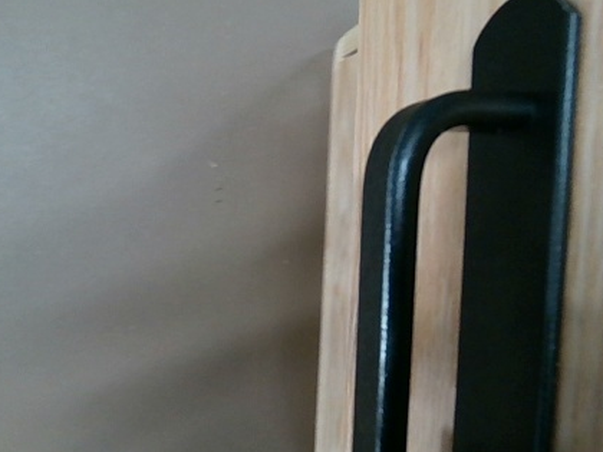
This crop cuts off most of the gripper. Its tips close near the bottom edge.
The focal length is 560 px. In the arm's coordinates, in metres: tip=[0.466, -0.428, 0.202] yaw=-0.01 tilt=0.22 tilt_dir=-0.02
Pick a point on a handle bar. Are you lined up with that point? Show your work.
Handle bar: pixel (386, 345)
Where the gripper would land: (148, 300)
Gap right in the image ≈ 0.029 m
Gap up in the image ≈ 0.045 m (as if seen from straight overhead; perspective puts the point's pixel below the landing spot)
Image right, in the arm's axes = (cos(yaw), sin(yaw)) = (cos(-0.01), sin(-0.01)) = (1.000, -0.010)
Image up, in the arm's axes = (-sin(yaw), cos(yaw)) = (0.010, 1.000)
Move = gap right × image right + gap up × image up = 0.029 × (1.000, -0.010) + 0.045 × (0.010, 1.000) = (0.029, 0.045) m
Target = tip + move = (0.466, -0.428) + (0.029, 0.045) = (0.495, -0.383) m
Distance to move = √(0.029² + 0.045²) = 0.054 m
Lined up (within 0.02 m)? 0.054 ≥ 0.02, so no
